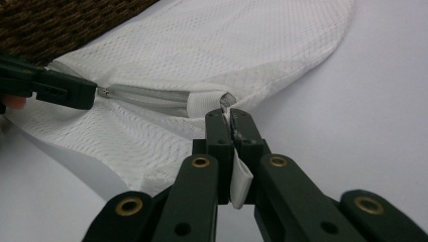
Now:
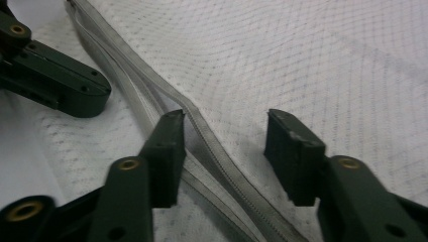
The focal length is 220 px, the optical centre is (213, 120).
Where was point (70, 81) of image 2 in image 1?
moved
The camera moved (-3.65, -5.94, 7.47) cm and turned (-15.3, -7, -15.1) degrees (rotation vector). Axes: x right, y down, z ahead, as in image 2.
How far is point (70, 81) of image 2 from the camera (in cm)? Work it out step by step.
In image 1: it moved, so can't triangulate
Depth: about 10.9 cm
